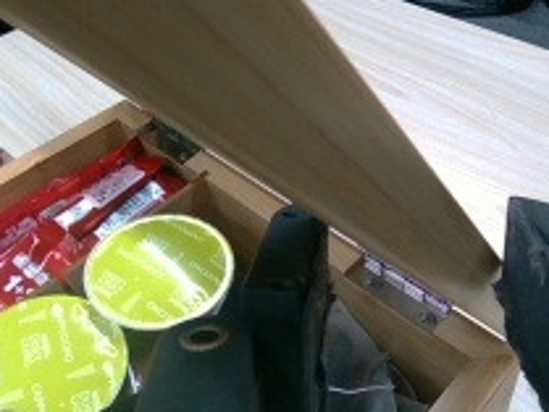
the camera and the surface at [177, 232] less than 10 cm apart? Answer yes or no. No
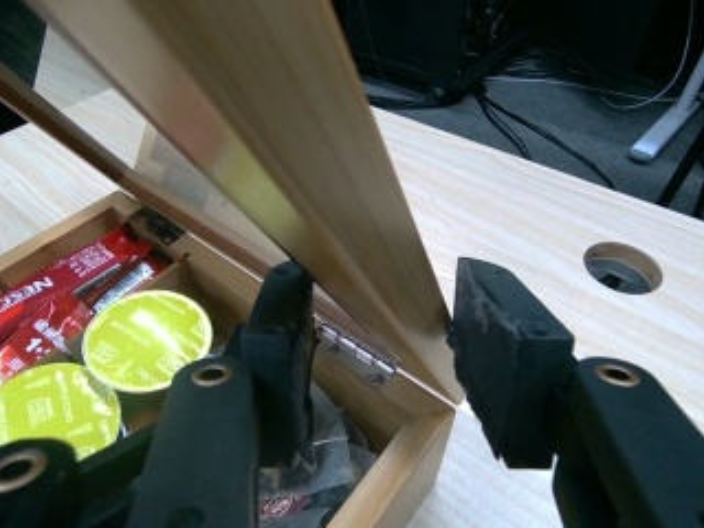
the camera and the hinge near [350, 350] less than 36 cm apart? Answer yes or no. Yes
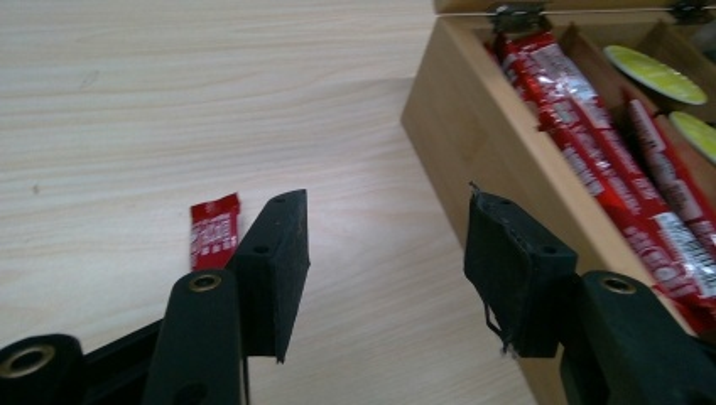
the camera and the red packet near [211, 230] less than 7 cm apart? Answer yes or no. No
